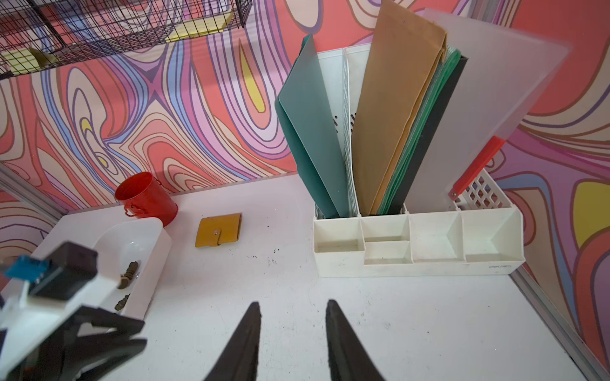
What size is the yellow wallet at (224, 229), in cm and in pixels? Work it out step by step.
Physical size ≈ 11.0 cm
Edge pixels: (196, 233), (240, 227)
Apparent size = √((240 - 196)² + (233 - 227)²) = 44 px
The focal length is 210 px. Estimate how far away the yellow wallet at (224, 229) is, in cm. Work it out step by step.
Depth = focal length · physical size / apparent size = 210 · 11.0 / 44 = 52.5 cm
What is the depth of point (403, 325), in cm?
34.5
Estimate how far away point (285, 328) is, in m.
0.372
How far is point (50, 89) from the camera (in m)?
0.492
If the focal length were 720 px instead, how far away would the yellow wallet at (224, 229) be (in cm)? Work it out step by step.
Depth = focal length · physical size / apparent size = 720 · 11.0 / 44 = 180.0 cm
